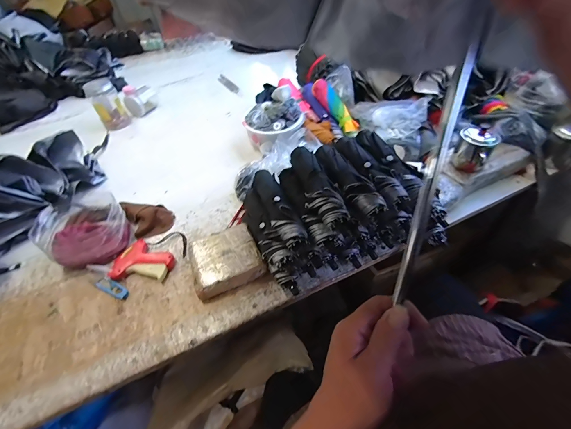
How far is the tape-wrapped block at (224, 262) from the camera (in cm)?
58.5
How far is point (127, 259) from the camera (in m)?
0.599
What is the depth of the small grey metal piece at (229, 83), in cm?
130.4
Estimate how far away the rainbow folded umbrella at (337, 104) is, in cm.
87.1
